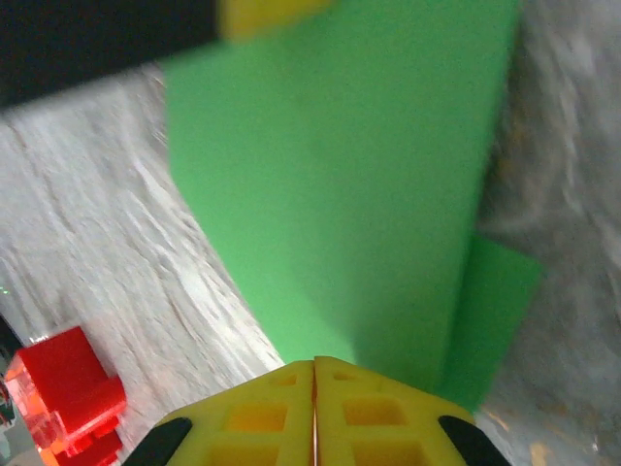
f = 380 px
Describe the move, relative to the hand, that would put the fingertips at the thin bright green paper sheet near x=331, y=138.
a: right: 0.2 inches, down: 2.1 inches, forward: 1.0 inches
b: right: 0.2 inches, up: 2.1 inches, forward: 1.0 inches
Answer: b
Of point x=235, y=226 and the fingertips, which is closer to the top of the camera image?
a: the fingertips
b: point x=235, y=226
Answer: b
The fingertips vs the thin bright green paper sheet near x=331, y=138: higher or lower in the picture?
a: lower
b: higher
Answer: a
